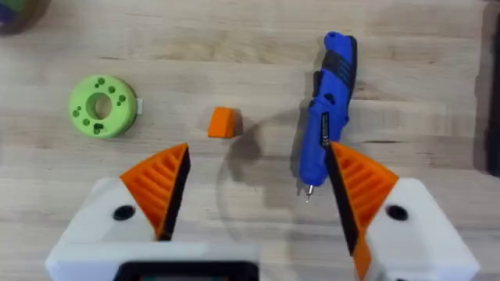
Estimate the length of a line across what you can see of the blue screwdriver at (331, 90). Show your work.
Real size ≈ 20.0 cm
Edge pixels: (314, 186), (342, 35)
Apparent size = √((342 - 314)² + (186 - 35)²) = 154 px
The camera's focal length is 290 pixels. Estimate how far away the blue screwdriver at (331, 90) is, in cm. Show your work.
Distance from the camera = focal length · real size / apparent size = 290 · 20.0 / 154 = 37.7 cm
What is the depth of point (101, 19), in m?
0.418
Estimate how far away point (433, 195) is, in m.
0.401
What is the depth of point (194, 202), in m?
0.411
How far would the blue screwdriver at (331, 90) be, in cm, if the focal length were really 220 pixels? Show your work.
Distance from the camera = focal length · real size / apparent size = 220 · 20.0 / 154 = 28.6 cm
